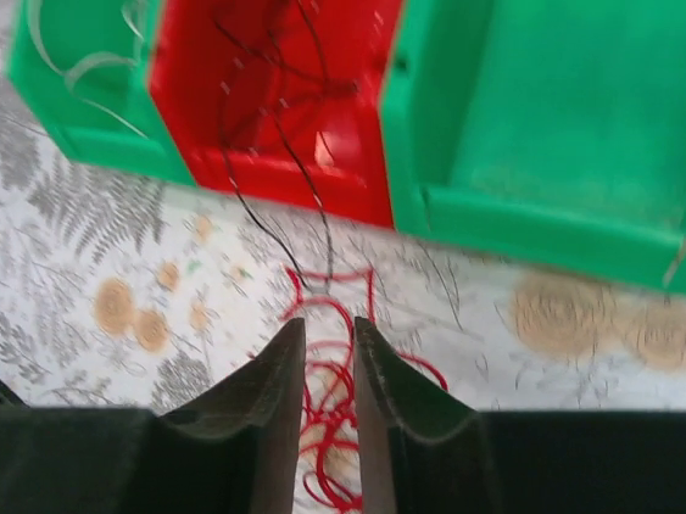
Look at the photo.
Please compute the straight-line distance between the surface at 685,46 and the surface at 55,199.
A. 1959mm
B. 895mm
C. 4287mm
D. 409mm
D
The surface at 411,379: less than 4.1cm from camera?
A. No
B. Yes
A
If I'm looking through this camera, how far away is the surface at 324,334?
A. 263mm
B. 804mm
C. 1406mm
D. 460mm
A
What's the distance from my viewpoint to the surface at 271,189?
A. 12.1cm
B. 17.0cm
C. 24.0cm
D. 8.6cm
C
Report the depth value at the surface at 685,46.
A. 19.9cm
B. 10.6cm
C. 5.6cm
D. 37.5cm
A
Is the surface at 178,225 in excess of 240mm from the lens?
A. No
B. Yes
B
